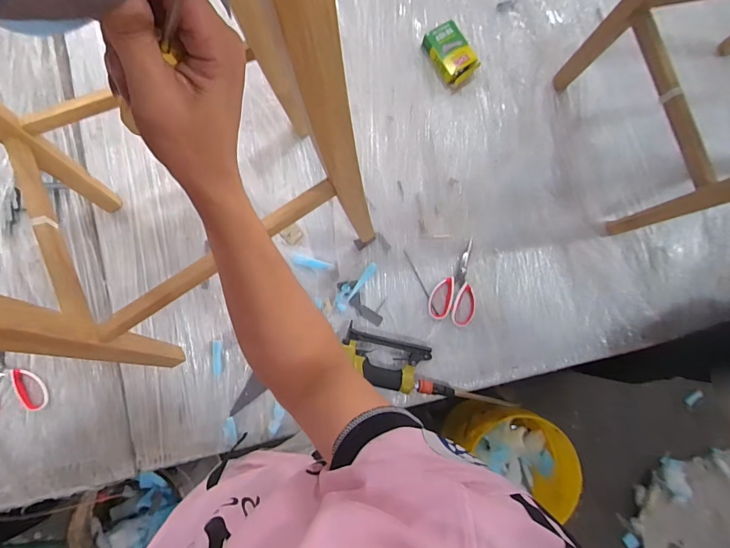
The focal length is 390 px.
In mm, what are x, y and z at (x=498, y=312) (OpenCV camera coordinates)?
(287, 83, 833)

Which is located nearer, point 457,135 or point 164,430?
point 164,430

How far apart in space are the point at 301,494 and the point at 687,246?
37.63 inches

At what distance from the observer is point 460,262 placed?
2.733ft

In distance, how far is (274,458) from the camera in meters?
0.554

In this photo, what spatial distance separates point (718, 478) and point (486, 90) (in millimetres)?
1830

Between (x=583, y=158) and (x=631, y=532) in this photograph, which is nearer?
(x=583, y=158)

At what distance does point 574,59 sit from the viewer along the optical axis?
0.799m

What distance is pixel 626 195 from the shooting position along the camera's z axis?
2.888 feet

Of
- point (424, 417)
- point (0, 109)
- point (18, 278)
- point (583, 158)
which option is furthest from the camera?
point (424, 417)

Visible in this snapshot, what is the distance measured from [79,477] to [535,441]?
1.201 meters

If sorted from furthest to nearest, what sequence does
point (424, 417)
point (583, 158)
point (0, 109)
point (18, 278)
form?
point (424, 417), point (583, 158), point (18, 278), point (0, 109)

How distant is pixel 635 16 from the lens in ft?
2.175

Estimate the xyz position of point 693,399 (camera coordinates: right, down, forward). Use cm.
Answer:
(133.4, 50.9, 157.0)

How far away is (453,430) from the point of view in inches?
50.94

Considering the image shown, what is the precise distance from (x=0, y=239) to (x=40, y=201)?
340mm

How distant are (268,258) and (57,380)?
0.720 metres

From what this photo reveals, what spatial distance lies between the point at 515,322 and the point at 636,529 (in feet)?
4.194

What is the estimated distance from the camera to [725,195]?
57.2 centimetres

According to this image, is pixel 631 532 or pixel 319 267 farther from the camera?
pixel 631 532

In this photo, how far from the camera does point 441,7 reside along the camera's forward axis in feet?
2.933

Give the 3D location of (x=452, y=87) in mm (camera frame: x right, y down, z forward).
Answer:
(196, -419, 872)

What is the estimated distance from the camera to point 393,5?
0.885 meters
